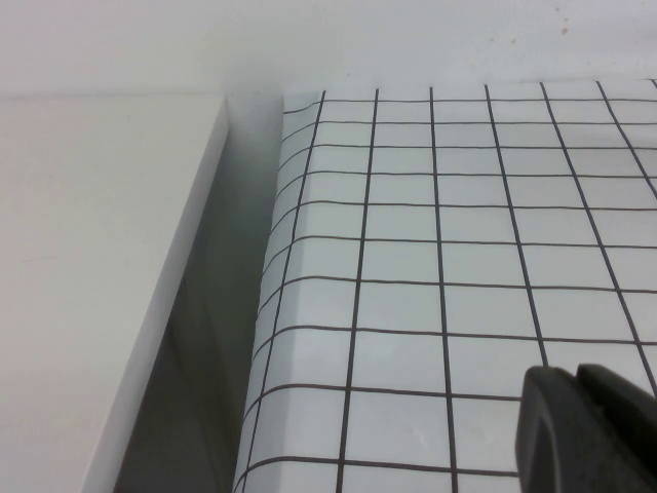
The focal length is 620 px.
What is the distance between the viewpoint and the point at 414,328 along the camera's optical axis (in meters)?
0.343

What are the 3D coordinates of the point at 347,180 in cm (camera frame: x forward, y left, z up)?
(45.7, -1.7, 5.5)

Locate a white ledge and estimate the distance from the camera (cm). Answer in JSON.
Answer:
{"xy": [92, 288], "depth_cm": 37.8}

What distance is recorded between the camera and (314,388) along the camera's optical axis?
0.317m

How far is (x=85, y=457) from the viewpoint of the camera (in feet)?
0.947

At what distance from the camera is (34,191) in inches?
18.20

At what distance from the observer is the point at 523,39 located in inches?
21.32

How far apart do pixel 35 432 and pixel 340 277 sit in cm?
18.2

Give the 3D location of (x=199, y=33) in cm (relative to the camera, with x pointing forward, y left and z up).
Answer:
(54.3, 10.9, 19.3)

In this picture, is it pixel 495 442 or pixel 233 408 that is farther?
pixel 233 408

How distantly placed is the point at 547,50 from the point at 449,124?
123mm

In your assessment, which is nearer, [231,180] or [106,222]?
[106,222]

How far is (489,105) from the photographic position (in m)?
0.531

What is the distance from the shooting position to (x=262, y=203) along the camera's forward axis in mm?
657

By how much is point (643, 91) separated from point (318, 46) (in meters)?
0.282

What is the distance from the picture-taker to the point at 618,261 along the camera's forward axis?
0.376m

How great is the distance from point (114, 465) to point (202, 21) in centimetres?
38.1

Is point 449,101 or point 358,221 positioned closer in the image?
point 358,221
